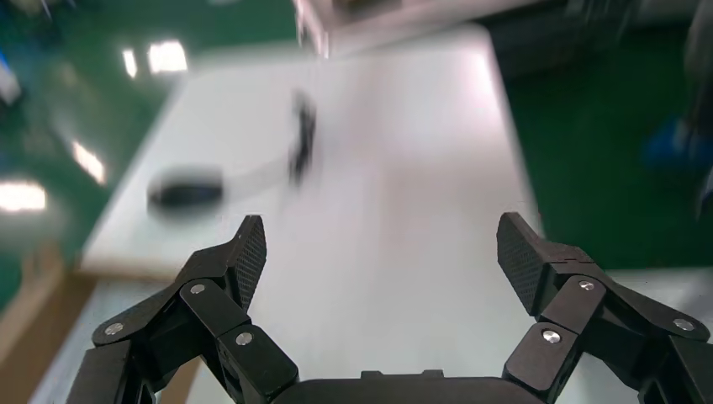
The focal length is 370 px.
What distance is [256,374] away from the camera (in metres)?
0.076

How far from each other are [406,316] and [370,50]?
0.467 metres

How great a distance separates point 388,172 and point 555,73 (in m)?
1.565

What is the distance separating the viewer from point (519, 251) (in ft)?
0.448

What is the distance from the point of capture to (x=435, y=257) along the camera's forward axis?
399mm

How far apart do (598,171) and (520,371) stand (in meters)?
1.539

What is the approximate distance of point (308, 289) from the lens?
15.36 inches

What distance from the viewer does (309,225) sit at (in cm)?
43.7

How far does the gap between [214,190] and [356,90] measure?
26.2cm

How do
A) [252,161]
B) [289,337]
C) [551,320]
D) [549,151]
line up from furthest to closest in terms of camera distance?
[549,151] → [252,161] → [289,337] → [551,320]

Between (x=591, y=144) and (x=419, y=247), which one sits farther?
(x=591, y=144)

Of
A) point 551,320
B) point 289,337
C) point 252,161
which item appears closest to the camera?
point 551,320

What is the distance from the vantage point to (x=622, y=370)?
4.02 inches

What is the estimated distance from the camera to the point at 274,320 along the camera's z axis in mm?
374

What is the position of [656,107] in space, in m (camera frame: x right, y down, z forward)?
(1.237, -0.411, 1.499)

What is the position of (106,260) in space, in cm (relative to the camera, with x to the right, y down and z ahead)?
(-30.0, 6.4, 43.3)

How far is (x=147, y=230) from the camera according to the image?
45.4cm

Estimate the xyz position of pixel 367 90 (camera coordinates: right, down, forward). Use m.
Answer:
(0.016, -0.180, 0.568)

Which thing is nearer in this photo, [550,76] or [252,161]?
[252,161]

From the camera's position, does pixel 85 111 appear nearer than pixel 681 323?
No

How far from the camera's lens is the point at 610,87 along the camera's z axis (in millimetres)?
1578

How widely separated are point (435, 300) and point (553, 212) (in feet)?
3.550

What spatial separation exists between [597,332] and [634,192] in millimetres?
1492
